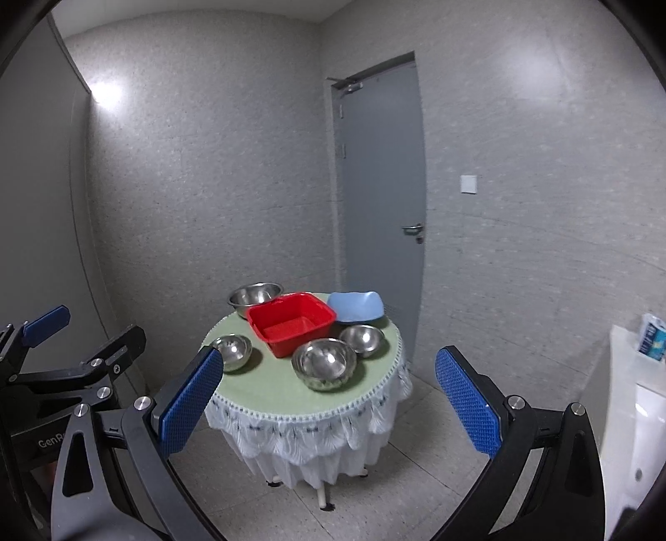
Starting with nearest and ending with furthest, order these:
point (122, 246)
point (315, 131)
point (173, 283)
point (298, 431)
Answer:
point (298, 431)
point (122, 246)
point (173, 283)
point (315, 131)

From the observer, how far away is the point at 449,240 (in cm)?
128.9

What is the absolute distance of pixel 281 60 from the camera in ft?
4.837

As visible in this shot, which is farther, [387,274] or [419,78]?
[387,274]

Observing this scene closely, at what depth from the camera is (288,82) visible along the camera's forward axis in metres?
1.583

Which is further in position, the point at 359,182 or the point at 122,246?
the point at 359,182

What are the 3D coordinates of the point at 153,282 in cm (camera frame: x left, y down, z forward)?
(123.5, 5.5, 149.5)

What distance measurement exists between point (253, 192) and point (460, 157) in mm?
1382

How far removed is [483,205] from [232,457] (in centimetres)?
189.5

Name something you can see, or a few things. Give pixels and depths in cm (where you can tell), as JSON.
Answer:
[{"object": "red basin", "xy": [291, 323], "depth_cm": 77.5}, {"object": "blue packet", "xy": [651, 335]}, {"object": "sink", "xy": [640, 415]}]

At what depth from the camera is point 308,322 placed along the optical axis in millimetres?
782

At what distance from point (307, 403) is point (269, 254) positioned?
61.96 inches

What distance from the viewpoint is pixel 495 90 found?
75.9 cm

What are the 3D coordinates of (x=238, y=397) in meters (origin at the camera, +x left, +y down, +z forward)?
(0.200, 0.270, 0.493)

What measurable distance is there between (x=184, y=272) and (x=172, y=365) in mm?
796

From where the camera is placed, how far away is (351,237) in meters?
2.120

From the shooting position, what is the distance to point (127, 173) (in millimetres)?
1185

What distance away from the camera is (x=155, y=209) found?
1.382 metres
